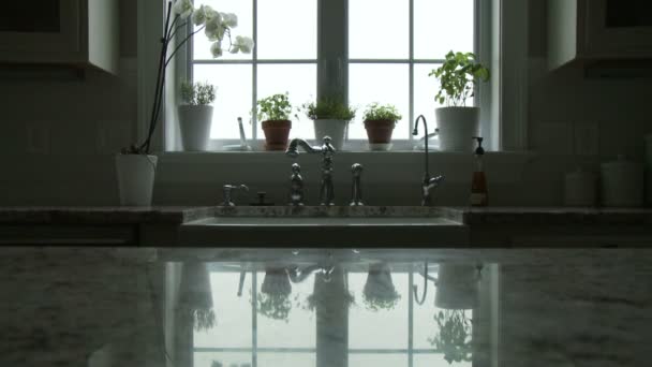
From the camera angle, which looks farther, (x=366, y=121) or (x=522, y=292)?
(x=366, y=121)

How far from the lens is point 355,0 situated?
2525 mm

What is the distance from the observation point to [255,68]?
2541 millimetres

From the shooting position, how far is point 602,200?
7.36ft

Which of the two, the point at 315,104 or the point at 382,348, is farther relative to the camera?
the point at 315,104

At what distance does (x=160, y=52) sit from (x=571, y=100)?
1.72 m

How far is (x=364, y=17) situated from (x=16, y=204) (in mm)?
1696

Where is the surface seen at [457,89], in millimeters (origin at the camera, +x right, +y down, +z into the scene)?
(559, -399, 2387)

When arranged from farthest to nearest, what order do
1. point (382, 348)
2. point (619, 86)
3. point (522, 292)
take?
point (619, 86) > point (522, 292) > point (382, 348)

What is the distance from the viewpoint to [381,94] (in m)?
2.53

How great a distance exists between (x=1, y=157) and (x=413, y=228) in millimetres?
1785

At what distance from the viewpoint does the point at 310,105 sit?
2.43 m

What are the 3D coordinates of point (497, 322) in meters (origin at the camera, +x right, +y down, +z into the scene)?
(0.11, 0.09, 0.35)

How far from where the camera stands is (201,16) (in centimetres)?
217

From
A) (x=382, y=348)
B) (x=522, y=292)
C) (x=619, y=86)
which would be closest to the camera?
(x=382, y=348)

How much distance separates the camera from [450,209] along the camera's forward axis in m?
1.88

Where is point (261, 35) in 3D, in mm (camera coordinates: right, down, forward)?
(-294, -668, 2541)

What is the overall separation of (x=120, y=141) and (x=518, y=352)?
229 cm

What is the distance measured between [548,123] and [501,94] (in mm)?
227

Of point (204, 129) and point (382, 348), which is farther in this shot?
point (204, 129)

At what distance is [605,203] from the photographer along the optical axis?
2203mm

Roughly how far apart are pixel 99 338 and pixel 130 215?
1479 millimetres

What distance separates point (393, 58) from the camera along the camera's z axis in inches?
99.6
